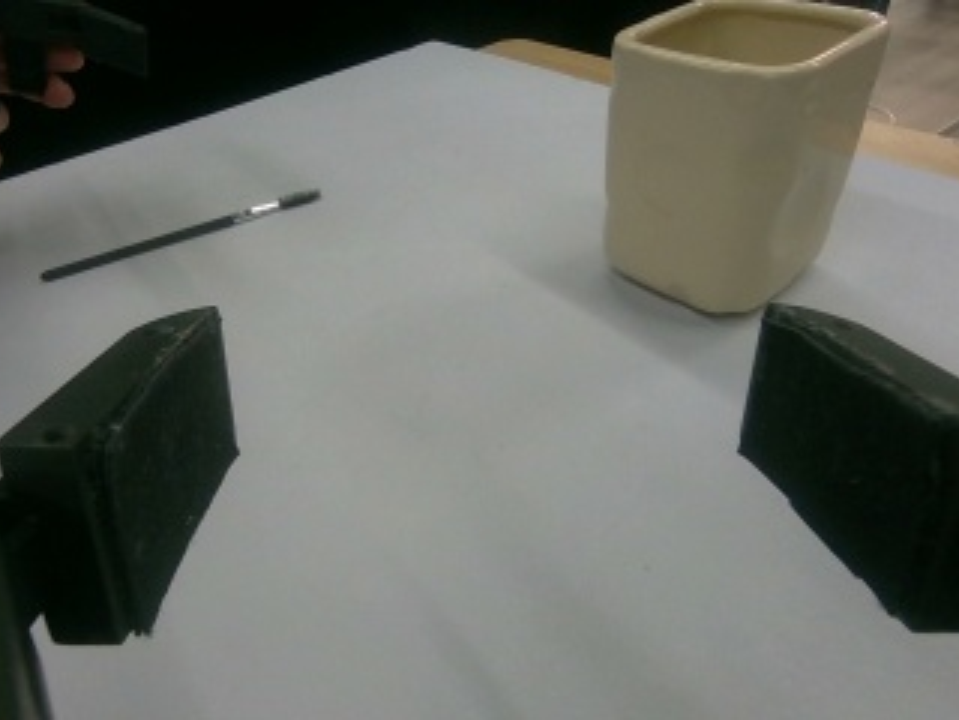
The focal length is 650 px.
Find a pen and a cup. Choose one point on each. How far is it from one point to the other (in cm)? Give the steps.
Pen: pixel (166, 241), depth ≈ 40.1 cm
Cup: pixel (735, 148), depth ≈ 23.3 cm
Difference in the image plane ≈ 27.6 cm
Depth difference = 40.1 - 23.3 = 16.8 cm
Straight-line distance = √(difference in the image plane² + depth difference²) = √(27.6² + 16.8²) = 32.3 cm
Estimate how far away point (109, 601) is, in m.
0.071
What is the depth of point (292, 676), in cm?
18.7
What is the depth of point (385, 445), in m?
0.253
